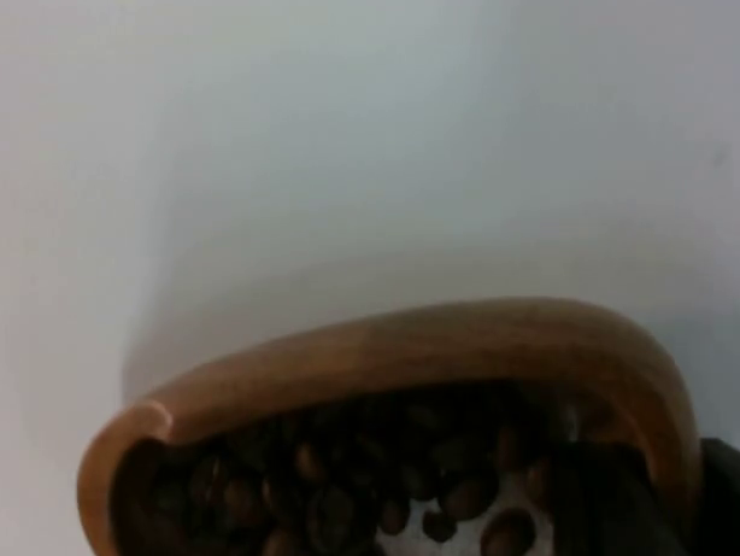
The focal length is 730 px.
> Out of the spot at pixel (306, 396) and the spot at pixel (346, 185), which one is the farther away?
the spot at pixel (346, 185)
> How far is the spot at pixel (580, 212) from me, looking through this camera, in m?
0.130 m
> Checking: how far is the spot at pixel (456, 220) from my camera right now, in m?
0.133 m
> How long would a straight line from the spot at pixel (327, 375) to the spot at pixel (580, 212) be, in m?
0.054 m
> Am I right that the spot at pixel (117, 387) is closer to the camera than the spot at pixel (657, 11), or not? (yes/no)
no
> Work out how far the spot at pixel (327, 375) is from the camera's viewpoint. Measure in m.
0.111 m
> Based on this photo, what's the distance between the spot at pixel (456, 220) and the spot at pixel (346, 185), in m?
0.021 m
